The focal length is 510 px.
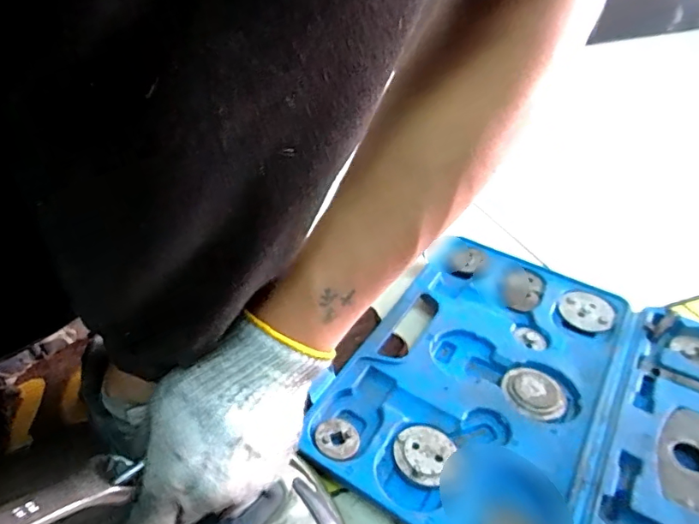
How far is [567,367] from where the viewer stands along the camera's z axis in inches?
19.52

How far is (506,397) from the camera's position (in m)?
0.461

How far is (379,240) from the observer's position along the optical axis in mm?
265

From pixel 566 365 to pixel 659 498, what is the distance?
0.426ft

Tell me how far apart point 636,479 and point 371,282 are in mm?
282

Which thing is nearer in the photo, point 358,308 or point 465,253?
point 358,308

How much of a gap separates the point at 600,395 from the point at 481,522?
166mm

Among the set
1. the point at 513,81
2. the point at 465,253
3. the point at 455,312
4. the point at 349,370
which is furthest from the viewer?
the point at 465,253

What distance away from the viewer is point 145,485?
0.245 m

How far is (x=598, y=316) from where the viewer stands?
557 mm

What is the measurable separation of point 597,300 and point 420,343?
208 millimetres

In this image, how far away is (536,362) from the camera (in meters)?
0.494

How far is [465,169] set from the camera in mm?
258

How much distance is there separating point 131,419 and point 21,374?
0.664ft

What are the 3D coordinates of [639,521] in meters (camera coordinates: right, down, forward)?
(0.203, 0.184, 0.385)

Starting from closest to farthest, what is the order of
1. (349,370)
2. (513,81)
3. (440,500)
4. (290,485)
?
(513,81) < (290,485) < (440,500) < (349,370)

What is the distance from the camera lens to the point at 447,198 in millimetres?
262

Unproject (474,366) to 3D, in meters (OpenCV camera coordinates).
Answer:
(0.115, 0.099, 0.498)

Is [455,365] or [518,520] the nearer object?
[518,520]

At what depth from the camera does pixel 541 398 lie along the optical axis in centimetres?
45.8

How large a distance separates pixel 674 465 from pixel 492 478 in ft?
0.456

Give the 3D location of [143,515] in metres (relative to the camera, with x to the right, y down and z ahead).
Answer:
(-0.105, 0.129, 0.244)

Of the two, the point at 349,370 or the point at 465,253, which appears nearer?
the point at 349,370
